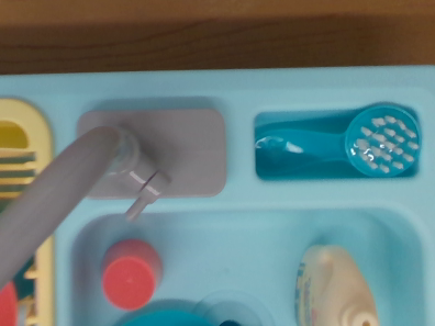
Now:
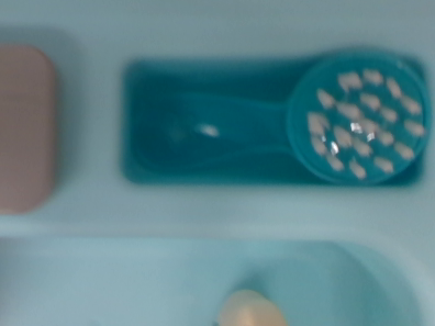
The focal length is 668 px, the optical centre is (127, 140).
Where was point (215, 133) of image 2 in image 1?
[301, 151]
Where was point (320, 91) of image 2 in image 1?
[362, 127]
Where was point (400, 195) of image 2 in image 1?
[407, 181]
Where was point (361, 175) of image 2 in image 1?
[387, 171]
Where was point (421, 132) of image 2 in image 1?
[416, 147]
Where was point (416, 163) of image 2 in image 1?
[415, 163]
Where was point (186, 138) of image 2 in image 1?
[283, 155]
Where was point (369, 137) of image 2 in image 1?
[390, 151]
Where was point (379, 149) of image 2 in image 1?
[395, 157]
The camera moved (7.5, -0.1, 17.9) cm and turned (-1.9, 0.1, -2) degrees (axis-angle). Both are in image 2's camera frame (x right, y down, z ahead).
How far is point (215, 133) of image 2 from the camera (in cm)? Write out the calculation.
In image 1: (301, 151)
Lens distortion: small
Corrected for the turn = (301, 151) rotated by (1.9, -0.1, 2) degrees = (300, 135)
Shift in x = 300 − 215 = 85 px
Pixels from centre = 300 − 127 = 173 px
Depth = (focal length × move right − pixels from centre × move ahead) ÷ shift = (668 × 7.5 − 173 × 17.9) ÷ 85 = (5010 − 3096.7) ÷ 85 = 1913.3 ÷ 85 = 22.5 cm
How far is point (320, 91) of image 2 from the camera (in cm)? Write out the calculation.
In image 1: (362, 127)
Lens distortion: small
Corrected for the turn = (362, 127) rotated by (1.9, -0.1, 2) degrees = (362, 113)
Shift in x = 362 − 320 = 42 px
Pixels from centre = 362 − 127 = 235 px
Depth = (focal length × move right − pixels from centre × move ahead) ÷ shift = (668 × 7.5 − 235 × 17.9) ÷ 42 = (5010 − 4206.5) ÷ 42 = 803.5 ÷ 42 = 19.1 cm
